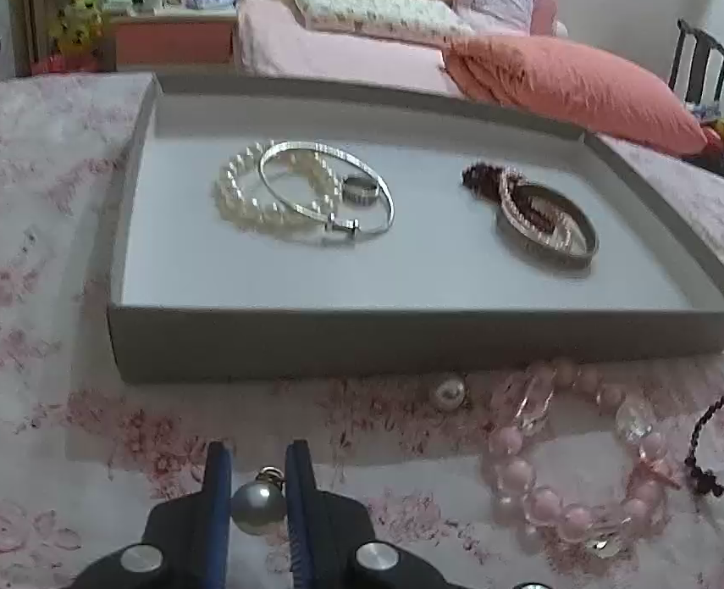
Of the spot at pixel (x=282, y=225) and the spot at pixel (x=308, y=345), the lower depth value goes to the spot at pixel (x=308, y=345).
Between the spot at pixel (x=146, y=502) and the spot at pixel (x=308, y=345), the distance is 69 mm.
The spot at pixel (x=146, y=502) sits 129 mm from the camera.
